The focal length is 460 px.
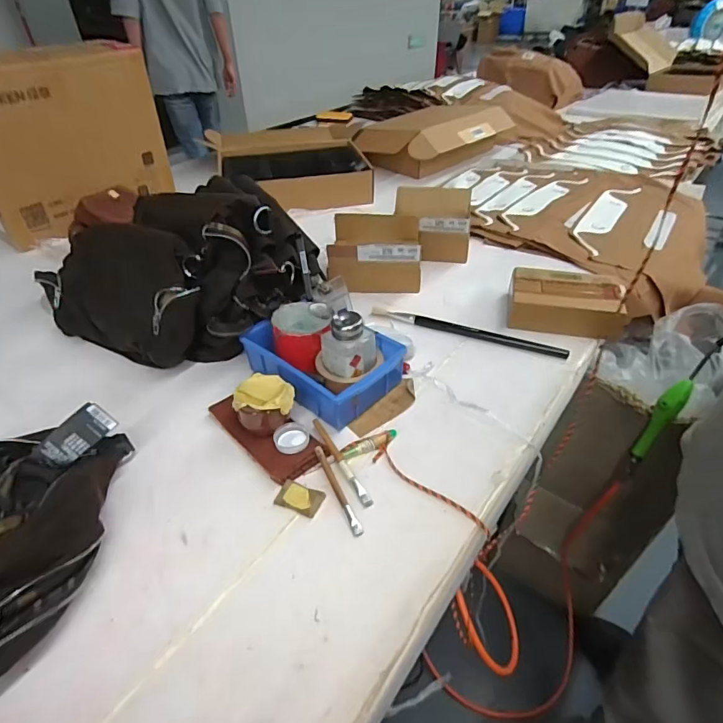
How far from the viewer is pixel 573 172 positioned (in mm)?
1119

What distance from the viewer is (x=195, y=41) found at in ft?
6.829

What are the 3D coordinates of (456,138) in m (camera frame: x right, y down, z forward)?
(0.246, -0.580, 1.188)

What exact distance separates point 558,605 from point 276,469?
3.070ft

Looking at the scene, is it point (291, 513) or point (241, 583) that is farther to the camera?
point (291, 513)

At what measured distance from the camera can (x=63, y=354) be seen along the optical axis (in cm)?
69.7

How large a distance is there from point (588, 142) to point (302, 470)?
1227mm

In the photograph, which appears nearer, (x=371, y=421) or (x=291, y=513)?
(x=291, y=513)

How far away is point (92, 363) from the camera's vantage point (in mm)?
681

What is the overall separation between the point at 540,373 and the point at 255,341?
39.3 cm

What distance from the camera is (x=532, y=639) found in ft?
3.558

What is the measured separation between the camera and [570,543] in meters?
0.919

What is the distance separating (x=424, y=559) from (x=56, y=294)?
0.688m

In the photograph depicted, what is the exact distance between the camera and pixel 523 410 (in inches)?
22.90

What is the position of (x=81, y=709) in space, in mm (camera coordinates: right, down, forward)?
(-216, 269, 354)

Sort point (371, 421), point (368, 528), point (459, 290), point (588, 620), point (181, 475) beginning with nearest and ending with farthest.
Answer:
point (368, 528) → point (181, 475) → point (371, 421) → point (459, 290) → point (588, 620)

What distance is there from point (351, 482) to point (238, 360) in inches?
10.84

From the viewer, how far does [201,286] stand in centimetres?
60.4

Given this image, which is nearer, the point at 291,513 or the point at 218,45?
the point at 291,513

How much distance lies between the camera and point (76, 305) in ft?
2.299

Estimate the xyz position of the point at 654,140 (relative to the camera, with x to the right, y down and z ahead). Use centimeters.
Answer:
(79.3, -59.6, 123.5)

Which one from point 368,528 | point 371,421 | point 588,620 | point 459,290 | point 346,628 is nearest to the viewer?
point 346,628

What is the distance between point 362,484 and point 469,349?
291 mm
